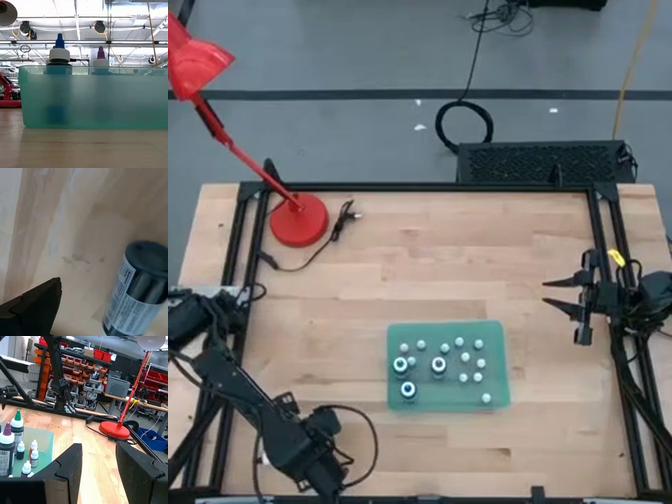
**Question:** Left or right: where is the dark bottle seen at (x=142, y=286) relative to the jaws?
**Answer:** From what I can see, right.

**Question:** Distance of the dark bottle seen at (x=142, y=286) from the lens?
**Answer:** 90 mm from the camera.

